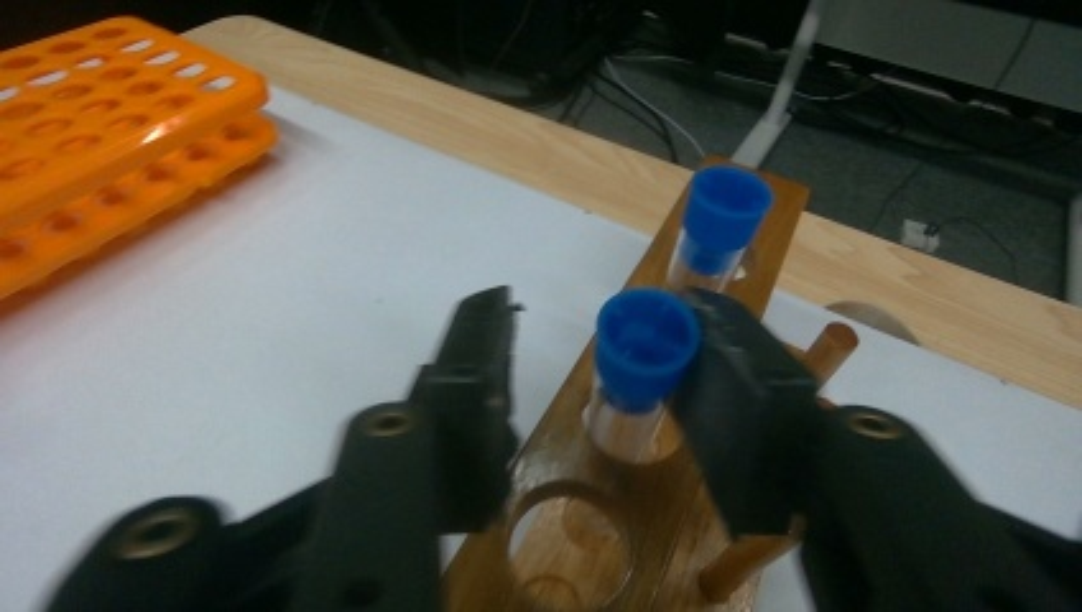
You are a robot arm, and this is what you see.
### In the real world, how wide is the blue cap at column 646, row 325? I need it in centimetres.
1.4

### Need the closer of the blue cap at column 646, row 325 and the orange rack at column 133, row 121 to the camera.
blue cap

